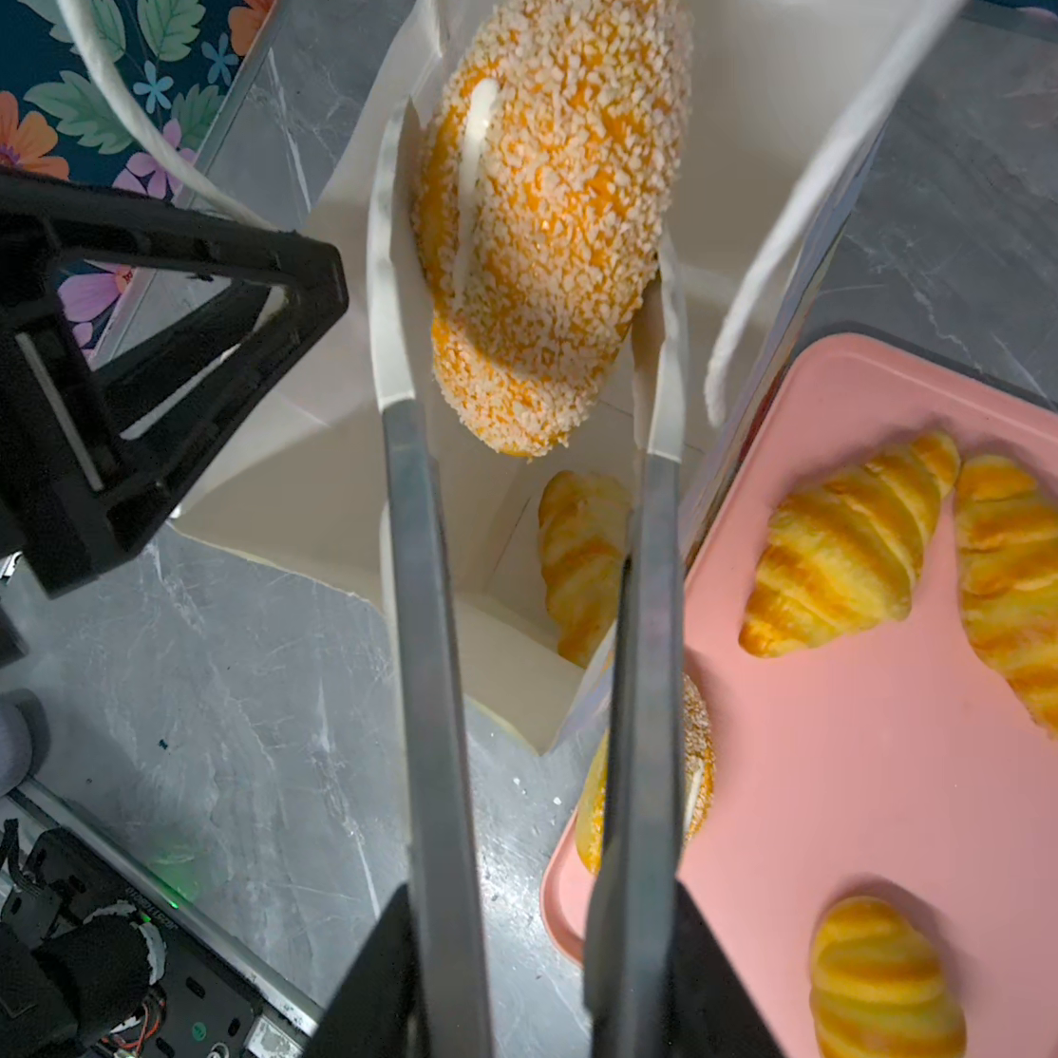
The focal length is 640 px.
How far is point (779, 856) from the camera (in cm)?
36.1
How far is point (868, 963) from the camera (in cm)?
31.7
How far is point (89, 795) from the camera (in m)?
0.458
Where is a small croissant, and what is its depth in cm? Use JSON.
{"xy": [598, 533], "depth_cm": 33.5}
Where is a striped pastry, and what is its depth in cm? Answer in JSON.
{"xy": [883, 1004], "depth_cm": 30.7}
